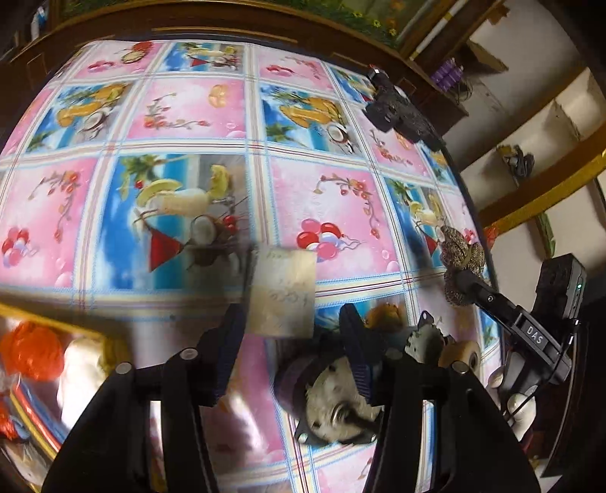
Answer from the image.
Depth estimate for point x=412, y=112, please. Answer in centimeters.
34.0 centimetres
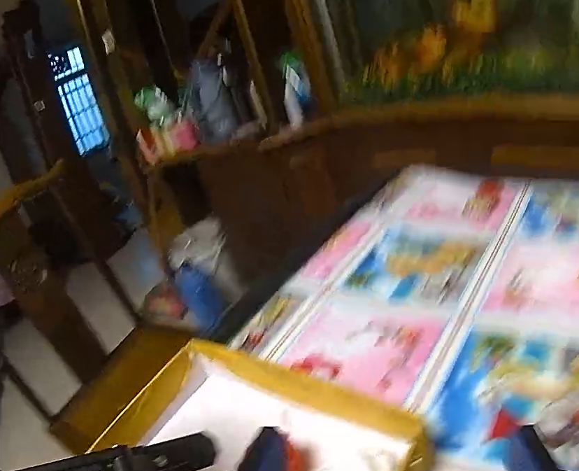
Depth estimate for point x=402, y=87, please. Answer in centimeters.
131.2 centimetres
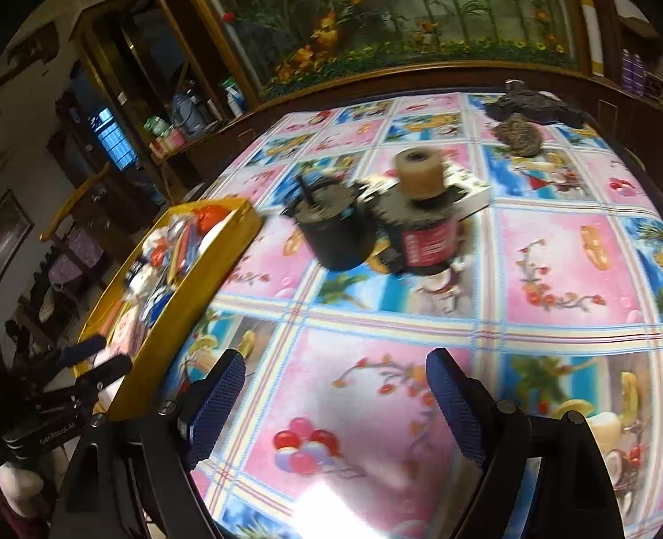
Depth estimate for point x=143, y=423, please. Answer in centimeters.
5.8 centimetres
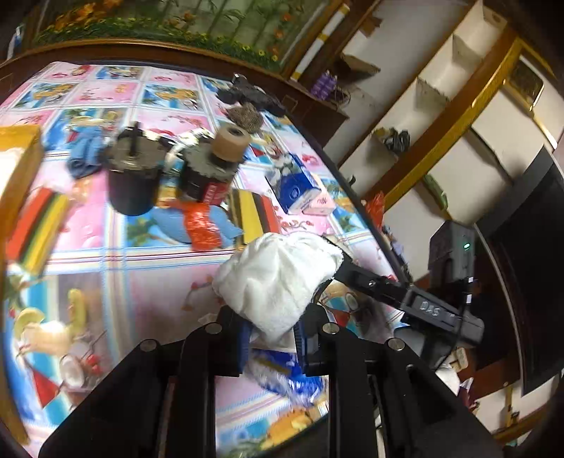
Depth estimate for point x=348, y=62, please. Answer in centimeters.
113.4 centimetres
